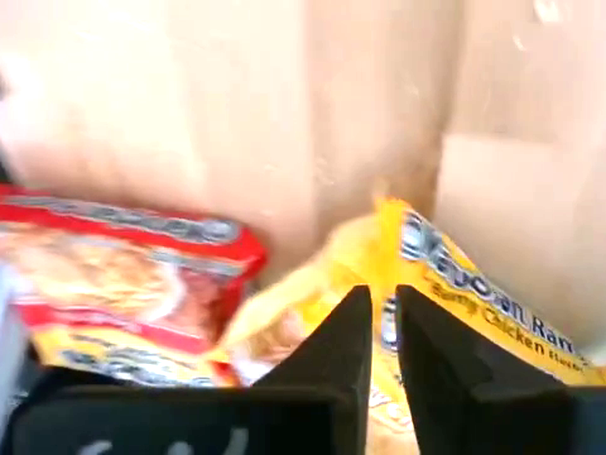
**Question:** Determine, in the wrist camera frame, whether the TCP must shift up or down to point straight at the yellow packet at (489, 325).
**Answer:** Down.

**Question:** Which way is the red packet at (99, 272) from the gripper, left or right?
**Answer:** Left.

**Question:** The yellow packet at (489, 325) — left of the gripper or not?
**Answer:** No.

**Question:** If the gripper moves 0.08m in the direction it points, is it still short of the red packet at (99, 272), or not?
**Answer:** No.

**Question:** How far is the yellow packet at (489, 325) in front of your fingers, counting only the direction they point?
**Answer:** ~0.015m.

